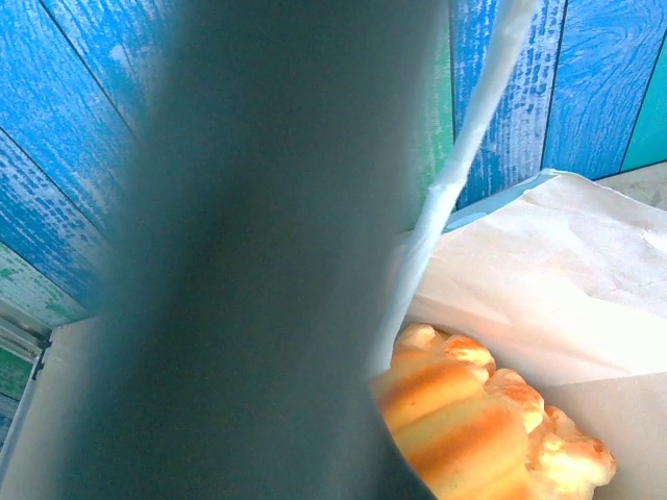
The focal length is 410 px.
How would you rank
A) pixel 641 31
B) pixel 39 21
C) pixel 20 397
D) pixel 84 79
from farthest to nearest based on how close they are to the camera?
1. pixel 20 397
2. pixel 641 31
3. pixel 84 79
4. pixel 39 21

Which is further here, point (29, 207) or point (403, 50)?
point (29, 207)

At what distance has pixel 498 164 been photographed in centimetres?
43.5

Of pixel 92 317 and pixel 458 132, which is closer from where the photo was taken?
pixel 458 132

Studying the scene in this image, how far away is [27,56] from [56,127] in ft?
0.19

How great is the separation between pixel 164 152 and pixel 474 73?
289mm

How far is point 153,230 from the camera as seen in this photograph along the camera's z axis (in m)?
0.41

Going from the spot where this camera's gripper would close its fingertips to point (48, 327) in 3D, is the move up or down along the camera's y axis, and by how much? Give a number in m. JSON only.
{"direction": "down", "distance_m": 0.067}

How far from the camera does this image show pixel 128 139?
35.9 centimetres

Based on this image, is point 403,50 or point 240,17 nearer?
point 240,17

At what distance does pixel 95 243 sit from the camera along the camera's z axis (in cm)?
43.8

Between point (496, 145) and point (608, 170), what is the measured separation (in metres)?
0.15

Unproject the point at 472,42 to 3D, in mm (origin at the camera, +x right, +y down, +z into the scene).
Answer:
(115, -175, 339)

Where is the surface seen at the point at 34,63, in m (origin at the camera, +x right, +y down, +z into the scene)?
(-0.228, -0.142, 0.305)

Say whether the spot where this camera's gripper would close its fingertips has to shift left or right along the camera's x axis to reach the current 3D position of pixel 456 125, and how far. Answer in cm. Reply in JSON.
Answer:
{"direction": "right", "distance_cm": 11.8}

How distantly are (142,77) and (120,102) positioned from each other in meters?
0.03

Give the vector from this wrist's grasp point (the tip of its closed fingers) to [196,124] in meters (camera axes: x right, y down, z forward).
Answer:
(-0.122, -0.143, 0.259)

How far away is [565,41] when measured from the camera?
0.35 m

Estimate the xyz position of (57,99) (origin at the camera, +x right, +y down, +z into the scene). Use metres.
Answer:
(-0.225, -0.122, 0.326)

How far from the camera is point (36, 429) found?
16.30 inches

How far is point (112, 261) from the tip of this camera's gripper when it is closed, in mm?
446

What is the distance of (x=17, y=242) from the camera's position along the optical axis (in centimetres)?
42.1

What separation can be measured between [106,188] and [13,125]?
0.09 metres

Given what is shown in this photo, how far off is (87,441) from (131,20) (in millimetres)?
372

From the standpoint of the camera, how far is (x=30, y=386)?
476 mm

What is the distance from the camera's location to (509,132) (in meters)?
0.41

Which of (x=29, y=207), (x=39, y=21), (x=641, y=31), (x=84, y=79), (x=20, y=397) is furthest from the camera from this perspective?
(x=20, y=397)
